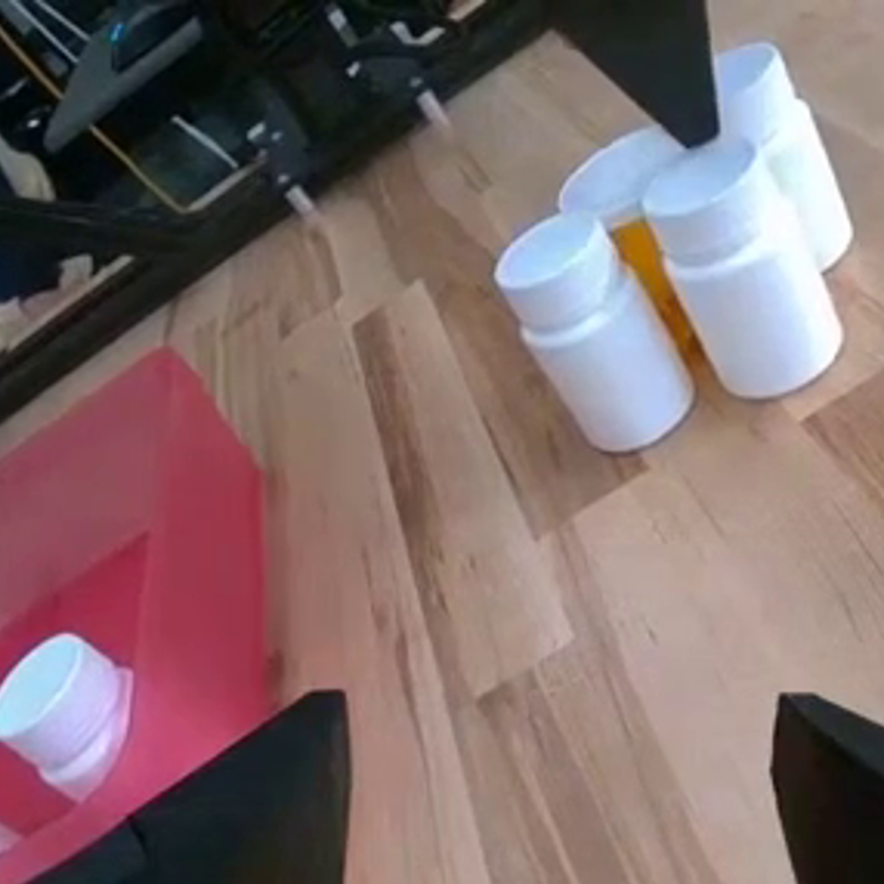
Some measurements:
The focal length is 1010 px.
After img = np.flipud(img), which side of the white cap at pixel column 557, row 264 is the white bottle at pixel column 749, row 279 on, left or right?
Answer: Right
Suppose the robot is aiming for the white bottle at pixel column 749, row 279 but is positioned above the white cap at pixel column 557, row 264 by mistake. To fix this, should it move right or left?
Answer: Right
